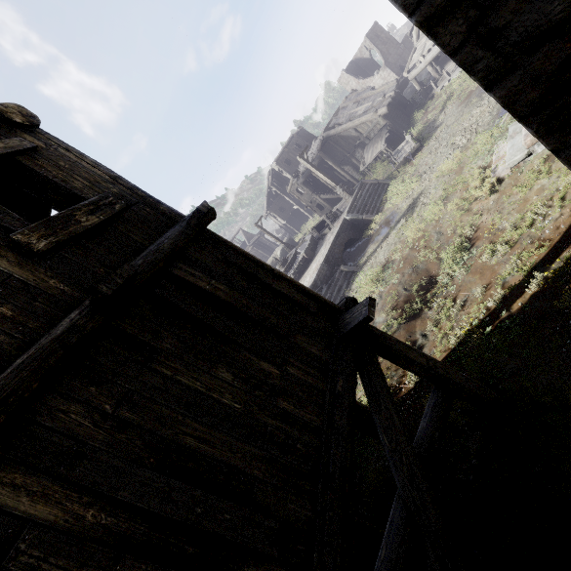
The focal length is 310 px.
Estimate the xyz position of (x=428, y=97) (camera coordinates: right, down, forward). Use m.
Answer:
(11.59, -15.18, 24.67)

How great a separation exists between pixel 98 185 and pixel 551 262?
9191 millimetres

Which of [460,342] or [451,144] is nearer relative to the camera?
[460,342]

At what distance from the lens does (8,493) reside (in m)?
1.99

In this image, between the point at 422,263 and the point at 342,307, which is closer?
the point at 342,307

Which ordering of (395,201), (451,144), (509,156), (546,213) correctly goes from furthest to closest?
(395,201) → (451,144) → (509,156) → (546,213)

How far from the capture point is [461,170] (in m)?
13.4

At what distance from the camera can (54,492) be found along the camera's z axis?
2.09m

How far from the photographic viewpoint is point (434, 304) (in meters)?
10.5

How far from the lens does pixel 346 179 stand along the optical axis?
32.2 m

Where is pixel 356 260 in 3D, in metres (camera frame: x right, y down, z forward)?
(4.27, -1.51, 18.50)

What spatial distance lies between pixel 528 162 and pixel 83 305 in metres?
12.7

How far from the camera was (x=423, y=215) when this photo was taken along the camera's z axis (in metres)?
14.1

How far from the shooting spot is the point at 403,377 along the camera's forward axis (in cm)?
955

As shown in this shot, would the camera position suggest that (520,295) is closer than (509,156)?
Yes

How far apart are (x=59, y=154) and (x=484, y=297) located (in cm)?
981

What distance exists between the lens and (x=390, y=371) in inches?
393

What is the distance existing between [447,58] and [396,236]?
63.3ft

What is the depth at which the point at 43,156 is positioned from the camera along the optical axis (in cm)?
395

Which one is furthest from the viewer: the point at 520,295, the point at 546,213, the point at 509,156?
the point at 509,156

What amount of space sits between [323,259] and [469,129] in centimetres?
983

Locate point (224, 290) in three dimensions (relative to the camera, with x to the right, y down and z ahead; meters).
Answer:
(-0.78, 0.06, 4.00)

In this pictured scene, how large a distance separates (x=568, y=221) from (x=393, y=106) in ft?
79.8
